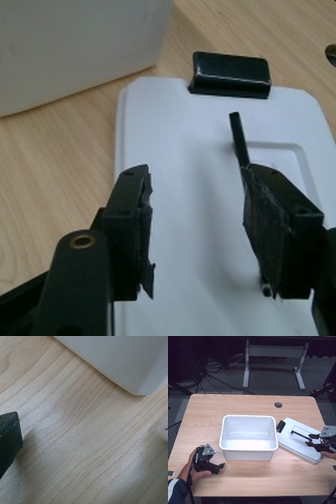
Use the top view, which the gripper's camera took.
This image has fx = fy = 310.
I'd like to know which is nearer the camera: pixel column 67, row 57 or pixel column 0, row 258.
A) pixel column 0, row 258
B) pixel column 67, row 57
A
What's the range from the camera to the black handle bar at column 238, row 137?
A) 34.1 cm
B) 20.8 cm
B
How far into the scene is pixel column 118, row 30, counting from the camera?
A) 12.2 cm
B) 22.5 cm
B
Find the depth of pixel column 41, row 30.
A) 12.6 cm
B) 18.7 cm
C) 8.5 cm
B
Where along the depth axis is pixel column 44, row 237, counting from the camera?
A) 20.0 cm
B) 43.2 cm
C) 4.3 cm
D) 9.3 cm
A
